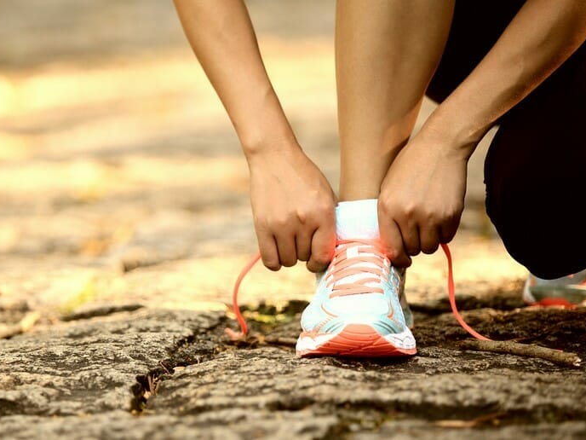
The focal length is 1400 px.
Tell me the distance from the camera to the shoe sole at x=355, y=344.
114.7 cm
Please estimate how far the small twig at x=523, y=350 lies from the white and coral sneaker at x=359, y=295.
14.5 cm
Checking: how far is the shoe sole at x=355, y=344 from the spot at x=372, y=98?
22.4 cm
